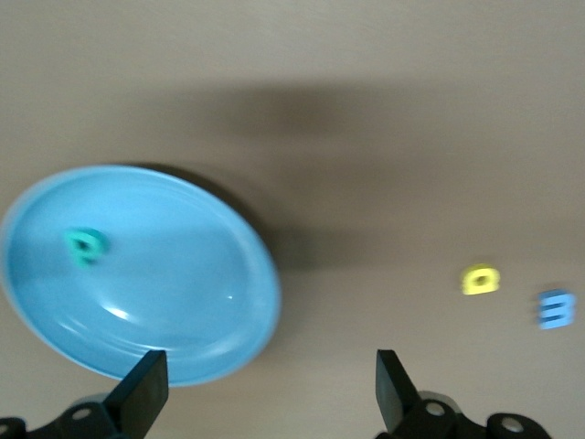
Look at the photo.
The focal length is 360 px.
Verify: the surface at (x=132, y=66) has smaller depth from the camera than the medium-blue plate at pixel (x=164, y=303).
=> Yes
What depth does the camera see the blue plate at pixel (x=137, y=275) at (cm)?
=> 27.7
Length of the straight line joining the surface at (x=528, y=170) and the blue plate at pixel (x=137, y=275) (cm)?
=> 29.9
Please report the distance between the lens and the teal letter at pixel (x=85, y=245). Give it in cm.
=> 26.0
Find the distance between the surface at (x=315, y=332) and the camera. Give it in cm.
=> 31.2
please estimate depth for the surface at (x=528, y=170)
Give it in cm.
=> 24.5
